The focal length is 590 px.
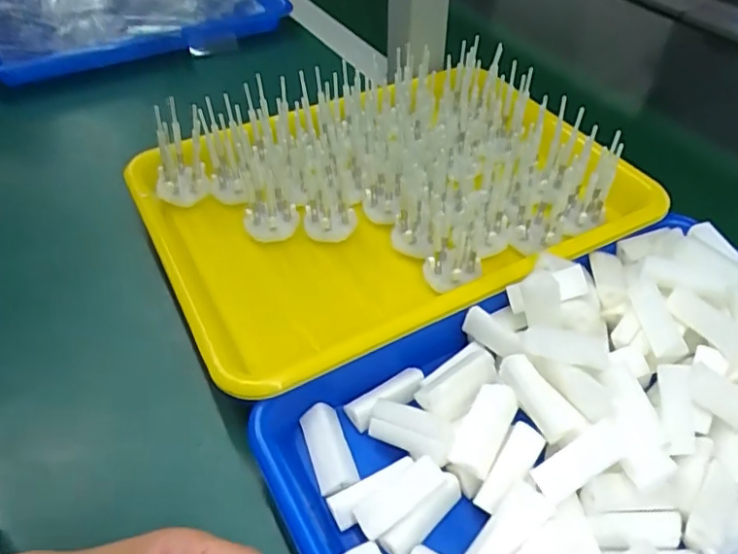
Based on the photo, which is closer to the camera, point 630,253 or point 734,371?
point 734,371

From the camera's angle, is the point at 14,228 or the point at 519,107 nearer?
the point at 519,107

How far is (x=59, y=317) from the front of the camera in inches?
31.48

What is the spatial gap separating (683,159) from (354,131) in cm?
129.5

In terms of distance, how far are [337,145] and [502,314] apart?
19.9cm

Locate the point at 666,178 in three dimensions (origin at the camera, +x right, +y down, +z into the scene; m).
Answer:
(0.790, -0.261, 1.536)

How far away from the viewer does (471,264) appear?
0.377 meters

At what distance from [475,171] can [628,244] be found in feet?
0.430

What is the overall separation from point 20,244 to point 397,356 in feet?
2.044

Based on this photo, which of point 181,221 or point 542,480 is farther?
point 181,221

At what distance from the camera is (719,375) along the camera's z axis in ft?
1.009

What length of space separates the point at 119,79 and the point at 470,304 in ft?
1.656

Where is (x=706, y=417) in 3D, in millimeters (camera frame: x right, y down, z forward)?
(180, 75, 308)

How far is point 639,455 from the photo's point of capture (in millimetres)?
273

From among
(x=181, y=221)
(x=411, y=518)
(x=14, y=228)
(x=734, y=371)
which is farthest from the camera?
(x=14, y=228)

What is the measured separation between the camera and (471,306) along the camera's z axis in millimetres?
345

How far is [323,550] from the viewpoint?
0.878ft

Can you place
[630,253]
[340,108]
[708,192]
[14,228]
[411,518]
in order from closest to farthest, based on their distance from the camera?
1. [411,518]
2. [630,253]
3. [340,108]
4. [14,228]
5. [708,192]

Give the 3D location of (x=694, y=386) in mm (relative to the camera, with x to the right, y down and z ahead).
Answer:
(172, 58, 306)

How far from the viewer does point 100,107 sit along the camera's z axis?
2.061 ft

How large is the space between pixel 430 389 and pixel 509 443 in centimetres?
4.9

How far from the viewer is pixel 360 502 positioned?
0.280 meters

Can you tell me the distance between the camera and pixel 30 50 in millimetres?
656
